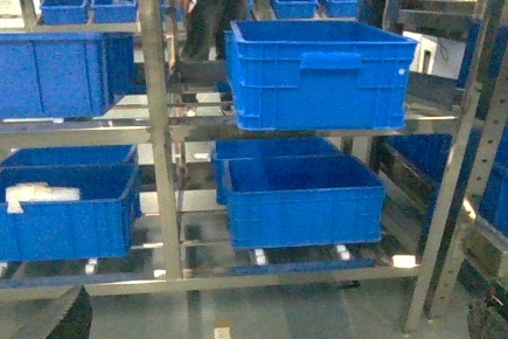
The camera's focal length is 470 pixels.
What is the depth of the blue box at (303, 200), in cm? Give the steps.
Real size ≈ 41.2 cm
Endpoints: (228, 204), (383, 197)
Size in pixels = √((383 - 228)² + (204 - 197)²) = 155 px
Depth = focal length × real size / size in pixels = 470 × 41.2 / 155 = 124.9 cm
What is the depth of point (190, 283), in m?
1.19
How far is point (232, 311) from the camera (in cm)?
145.8
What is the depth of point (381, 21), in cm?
165.4
